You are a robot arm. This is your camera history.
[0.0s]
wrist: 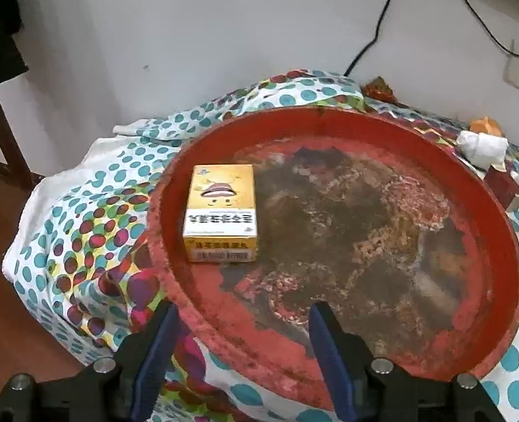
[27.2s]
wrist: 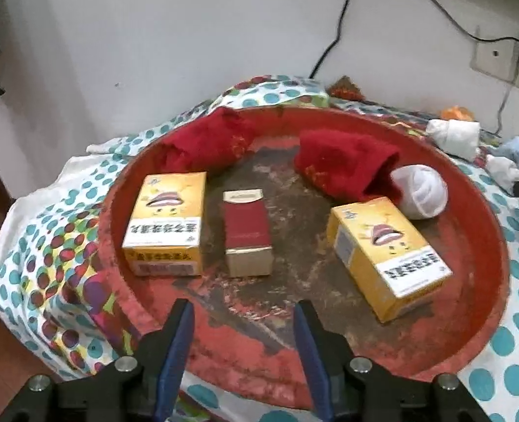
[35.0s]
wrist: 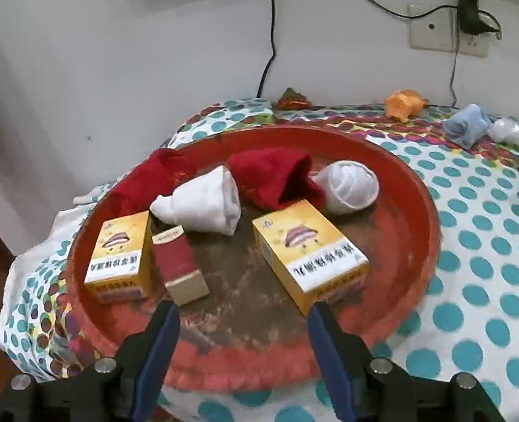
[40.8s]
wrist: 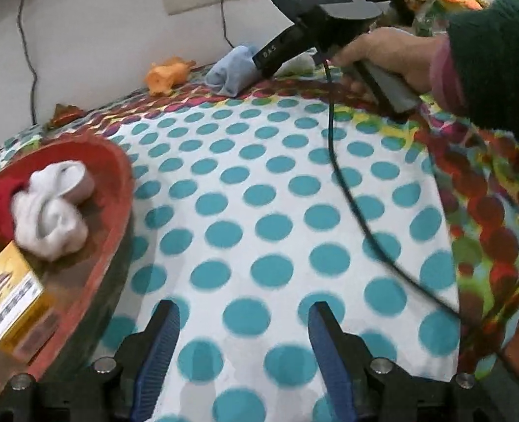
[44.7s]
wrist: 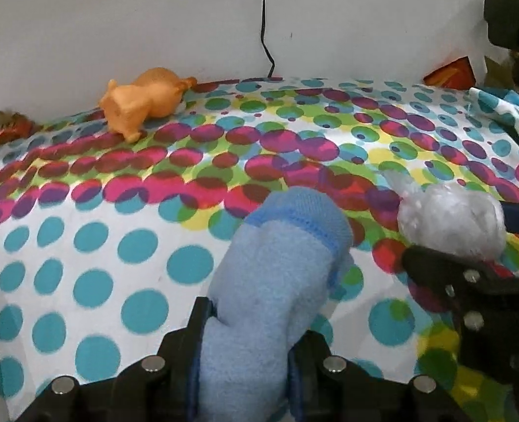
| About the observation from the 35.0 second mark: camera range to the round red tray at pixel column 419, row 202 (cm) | 23 |
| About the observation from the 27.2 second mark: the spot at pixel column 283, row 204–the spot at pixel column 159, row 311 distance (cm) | 14 |
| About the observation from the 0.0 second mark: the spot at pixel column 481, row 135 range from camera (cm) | 33 |
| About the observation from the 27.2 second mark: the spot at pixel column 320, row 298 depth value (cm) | 19 |
